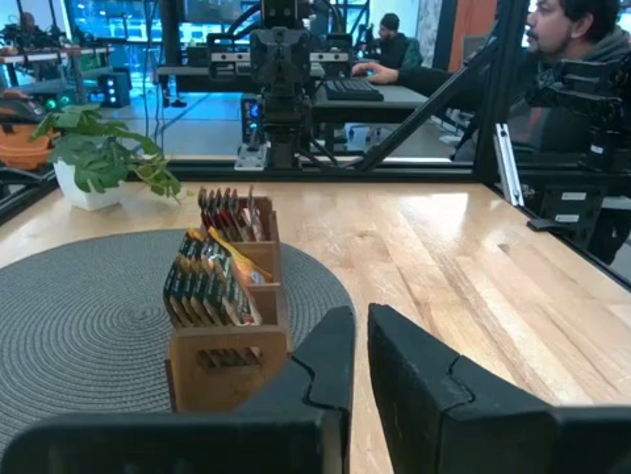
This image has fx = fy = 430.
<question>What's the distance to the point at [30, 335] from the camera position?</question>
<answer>33 cm</answer>
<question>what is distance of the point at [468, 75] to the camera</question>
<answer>71 cm</answer>
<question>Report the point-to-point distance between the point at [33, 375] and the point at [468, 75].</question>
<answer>72 cm</answer>
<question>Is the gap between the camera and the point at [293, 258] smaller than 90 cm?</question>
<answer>Yes</answer>
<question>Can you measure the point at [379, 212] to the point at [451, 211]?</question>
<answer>10 cm</answer>
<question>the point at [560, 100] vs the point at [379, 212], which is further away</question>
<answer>The point at [560, 100]</answer>
